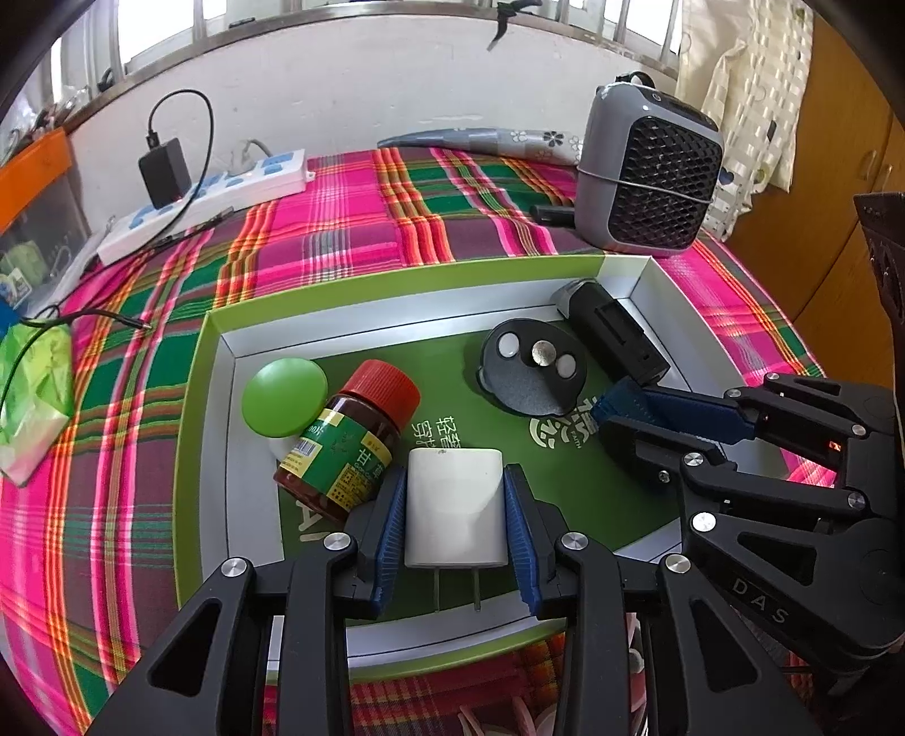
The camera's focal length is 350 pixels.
A scanner reads this picture one horizontal line at a time, beginning with the bottom line. Which of the white plug adapter or the green round lid does it reach first? -> the white plug adapter
In a top-bottom mirrored copy of this photo, which side shows the green round lid, right or left? -> left
Which way would you flick the green round lid, left or right from the camera's view, to widen its gap to the white plug adapter? -> left
Which of the green round lid or the white plug adapter sits with a smaller gap to the image's lower border? -> the white plug adapter
